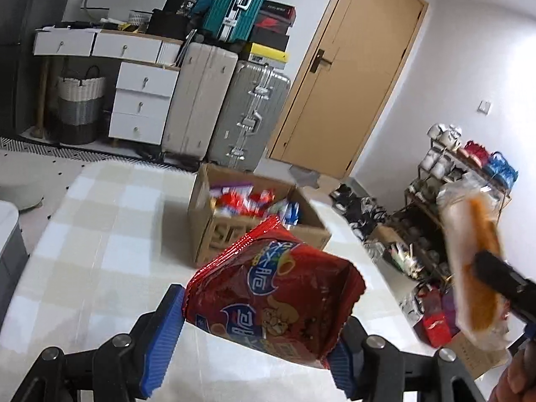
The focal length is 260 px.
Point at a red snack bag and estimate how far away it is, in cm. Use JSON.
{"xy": [277, 296], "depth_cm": 10.0}
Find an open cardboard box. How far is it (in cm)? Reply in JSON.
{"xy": [223, 228], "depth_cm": 33.2}
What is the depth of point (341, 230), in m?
0.665
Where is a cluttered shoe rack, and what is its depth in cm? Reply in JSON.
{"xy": [440, 167], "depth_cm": 137.2}
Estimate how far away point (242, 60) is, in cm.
132.8
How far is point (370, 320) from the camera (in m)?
0.420
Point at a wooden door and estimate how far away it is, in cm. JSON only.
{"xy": [349, 69], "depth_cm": 189.5}
